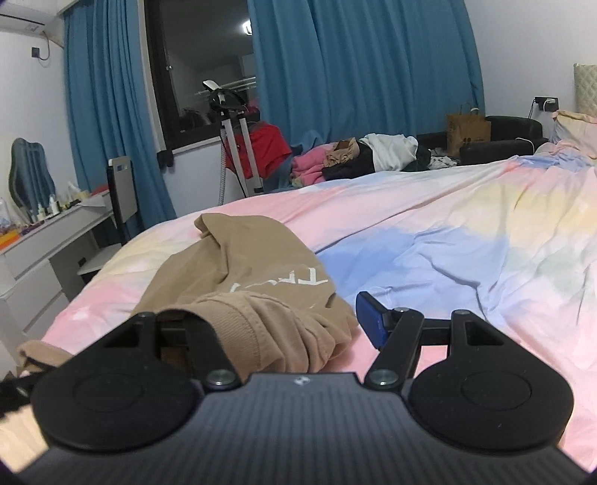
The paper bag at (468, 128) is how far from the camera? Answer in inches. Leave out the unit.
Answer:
54.8
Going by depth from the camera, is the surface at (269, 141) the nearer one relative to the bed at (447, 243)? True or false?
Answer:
false
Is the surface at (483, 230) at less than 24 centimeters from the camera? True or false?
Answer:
false
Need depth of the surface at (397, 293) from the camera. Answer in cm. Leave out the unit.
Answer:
32.6
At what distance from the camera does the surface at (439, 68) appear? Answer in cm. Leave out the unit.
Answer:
146.6
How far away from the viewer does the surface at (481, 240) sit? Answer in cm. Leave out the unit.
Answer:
38.3
